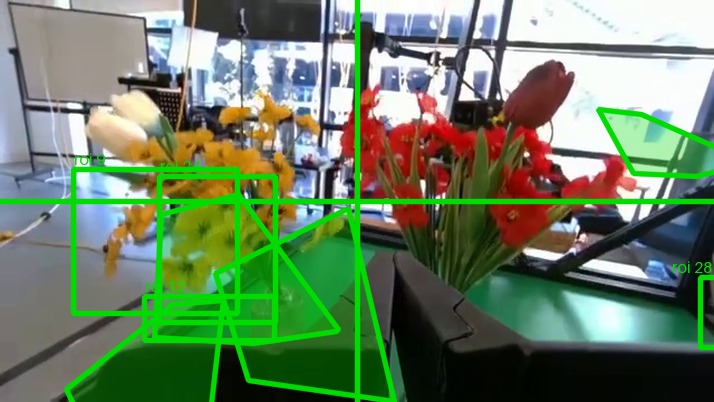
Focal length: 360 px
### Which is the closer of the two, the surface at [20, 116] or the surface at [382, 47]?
The surface at [382, 47] is closer to the camera.

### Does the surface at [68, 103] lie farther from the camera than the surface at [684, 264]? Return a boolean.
true

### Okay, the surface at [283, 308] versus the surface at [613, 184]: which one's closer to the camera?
The closer one is the surface at [613, 184].

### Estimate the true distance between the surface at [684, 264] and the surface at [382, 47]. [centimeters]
The distance is about 94.9cm.

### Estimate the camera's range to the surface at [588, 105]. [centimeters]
Maybe 327.1cm.

